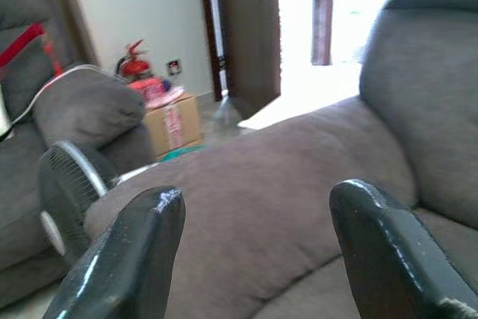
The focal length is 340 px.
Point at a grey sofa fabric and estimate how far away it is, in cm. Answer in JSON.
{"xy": [257, 232], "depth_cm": 46.0}
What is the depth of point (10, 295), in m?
0.92
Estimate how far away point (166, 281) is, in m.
0.08
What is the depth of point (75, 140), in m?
0.85
